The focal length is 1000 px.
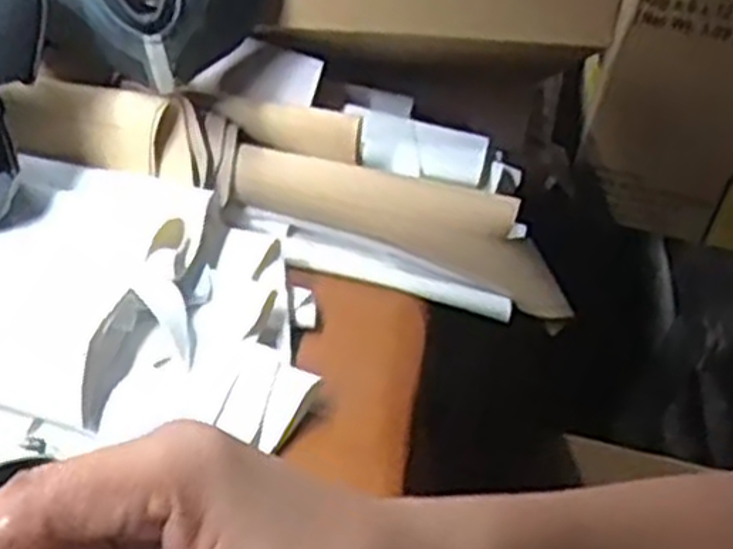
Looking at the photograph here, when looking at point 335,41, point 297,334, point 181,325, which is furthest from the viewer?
point 335,41

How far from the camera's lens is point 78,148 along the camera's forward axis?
586 mm

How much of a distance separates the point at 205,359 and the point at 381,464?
0.365ft

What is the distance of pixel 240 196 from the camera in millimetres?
637

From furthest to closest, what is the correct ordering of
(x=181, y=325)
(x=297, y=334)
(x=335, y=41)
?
(x=335, y=41) → (x=297, y=334) → (x=181, y=325)

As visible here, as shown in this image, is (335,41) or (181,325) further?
(335,41)

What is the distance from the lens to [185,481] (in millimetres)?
261

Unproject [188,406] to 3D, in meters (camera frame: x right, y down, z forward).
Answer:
(-0.095, 0.070, 0.524)

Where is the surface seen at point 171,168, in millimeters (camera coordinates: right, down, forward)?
(-117, -63, 586)

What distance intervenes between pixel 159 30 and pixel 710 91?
641mm

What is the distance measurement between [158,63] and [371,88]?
253 millimetres

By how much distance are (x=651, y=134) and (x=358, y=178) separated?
1.686 feet

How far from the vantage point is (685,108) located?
1.02m

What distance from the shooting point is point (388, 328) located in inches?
24.51

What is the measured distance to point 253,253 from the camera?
1.949ft

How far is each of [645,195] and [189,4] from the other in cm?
65.9

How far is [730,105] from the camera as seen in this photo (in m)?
1.01

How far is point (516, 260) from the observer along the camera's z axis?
63.8cm

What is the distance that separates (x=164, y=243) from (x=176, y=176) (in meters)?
0.06

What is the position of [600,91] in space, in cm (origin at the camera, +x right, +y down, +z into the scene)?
(22.9, -18.2, 101.8)

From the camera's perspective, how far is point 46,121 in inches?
22.87

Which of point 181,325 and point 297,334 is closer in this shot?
point 181,325
